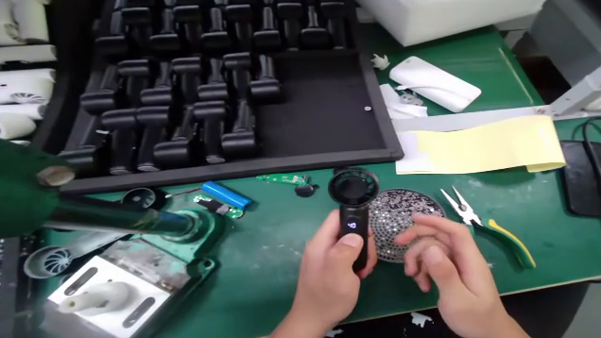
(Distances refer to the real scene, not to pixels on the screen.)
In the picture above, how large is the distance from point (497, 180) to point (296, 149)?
0.291m

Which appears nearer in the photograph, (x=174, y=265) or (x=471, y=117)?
(x=174, y=265)

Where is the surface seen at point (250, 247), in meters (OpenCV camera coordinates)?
(-0.059, 0.130, 0.398)

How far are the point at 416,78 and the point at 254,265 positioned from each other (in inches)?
17.21

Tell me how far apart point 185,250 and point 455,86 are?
0.484 m

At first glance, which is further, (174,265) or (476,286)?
(174,265)

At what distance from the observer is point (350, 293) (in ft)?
0.785

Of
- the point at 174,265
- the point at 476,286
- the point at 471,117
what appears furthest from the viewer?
the point at 471,117

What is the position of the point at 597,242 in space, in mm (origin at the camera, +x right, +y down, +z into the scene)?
(395, 133, 313)

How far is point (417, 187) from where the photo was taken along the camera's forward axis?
387 mm

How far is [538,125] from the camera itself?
340 millimetres

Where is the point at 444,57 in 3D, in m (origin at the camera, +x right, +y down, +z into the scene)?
(0.284, -0.299, 0.537)

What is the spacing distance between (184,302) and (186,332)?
0.042m

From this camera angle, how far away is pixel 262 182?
1.392 feet

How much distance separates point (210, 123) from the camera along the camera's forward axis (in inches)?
17.28

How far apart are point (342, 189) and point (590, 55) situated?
0.711 m

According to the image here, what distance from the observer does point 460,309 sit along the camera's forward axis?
223mm

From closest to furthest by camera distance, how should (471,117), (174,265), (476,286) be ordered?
(476,286) → (174,265) → (471,117)

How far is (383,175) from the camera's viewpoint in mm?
406

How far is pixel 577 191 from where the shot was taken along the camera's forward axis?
337 mm

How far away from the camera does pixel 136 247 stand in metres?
0.389

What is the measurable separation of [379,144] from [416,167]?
6.9cm
